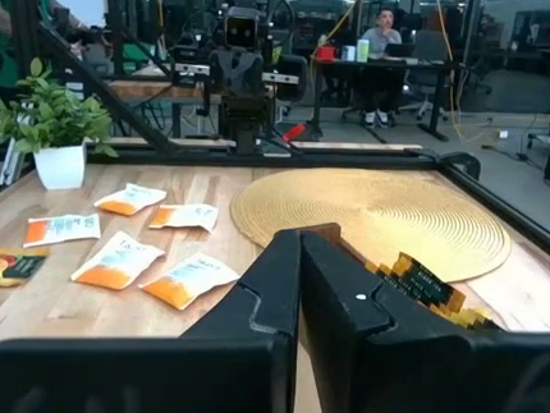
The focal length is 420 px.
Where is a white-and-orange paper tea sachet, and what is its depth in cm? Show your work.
Location: (173, 215)
Edges: (155, 215), (217, 218)
Size in the image = √((217 − 155)² + (218 − 215)²) = 62 px
Real size ≈ 8.2 cm
Distance = focal length × real size ÷ size in the image = 420 × 8.2 ÷ 62 = 55.5 cm
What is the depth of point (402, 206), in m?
0.609
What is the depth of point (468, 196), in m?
0.661
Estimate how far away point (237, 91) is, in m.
0.529
